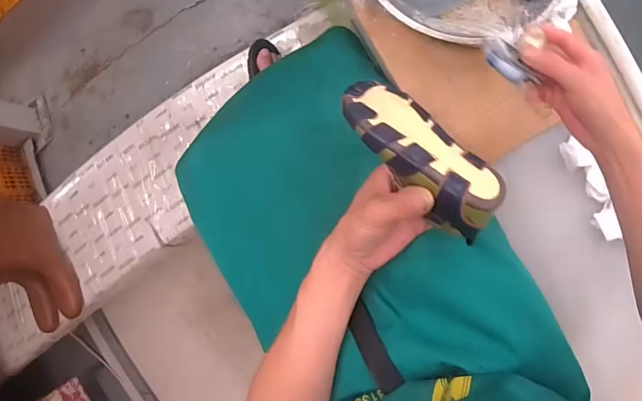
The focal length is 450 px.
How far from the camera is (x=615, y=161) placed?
33.0 centimetres

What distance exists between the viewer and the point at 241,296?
2.013 ft

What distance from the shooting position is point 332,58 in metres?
0.550

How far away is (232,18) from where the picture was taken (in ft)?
4.138

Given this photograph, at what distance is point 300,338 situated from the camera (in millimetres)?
393

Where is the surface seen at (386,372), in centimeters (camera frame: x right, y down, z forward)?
(5.4, 16.1, 39.8)

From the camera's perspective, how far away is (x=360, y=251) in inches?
15.36

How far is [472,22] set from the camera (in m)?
0.447

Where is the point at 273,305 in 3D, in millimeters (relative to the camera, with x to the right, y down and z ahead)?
(-68, 135, 582)

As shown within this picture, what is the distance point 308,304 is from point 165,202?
0.626 m

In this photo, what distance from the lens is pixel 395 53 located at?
469 millimetres

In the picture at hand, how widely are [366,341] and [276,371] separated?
0.094 metres

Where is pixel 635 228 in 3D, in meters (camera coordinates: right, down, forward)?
(0.274, 0.026, 0.324)

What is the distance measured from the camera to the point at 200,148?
63.2 centimetres
